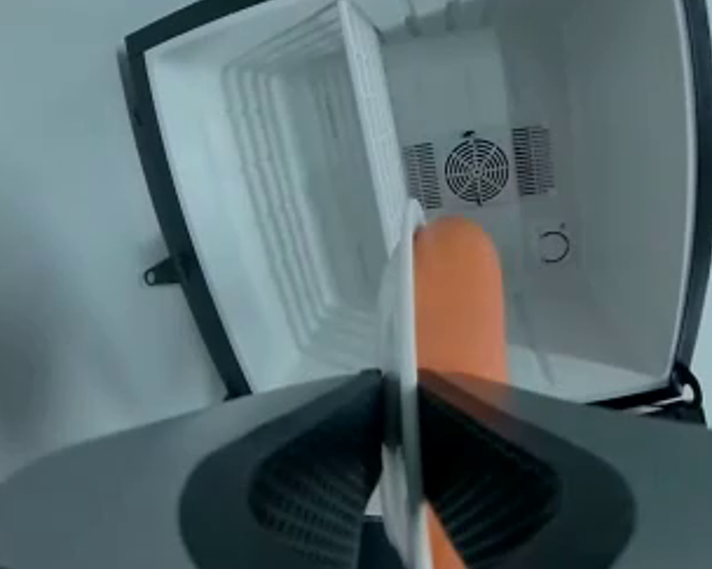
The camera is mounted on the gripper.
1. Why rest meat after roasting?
Resting lets the juices settle so less is lost when the meat is cut.
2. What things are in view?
Dark gripper fingers, a thin white item with an orange rounded part, an open white-lined container with a vent, and a pale surface.
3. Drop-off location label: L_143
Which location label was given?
The drop-off location label is L_143.
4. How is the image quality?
The image is somewhat soft and blurry, with a cool bluish tint.
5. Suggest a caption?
A gripper holds a white and orange item over an open, white-lined container.
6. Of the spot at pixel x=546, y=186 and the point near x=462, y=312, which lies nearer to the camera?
The point near x=462, y=312.
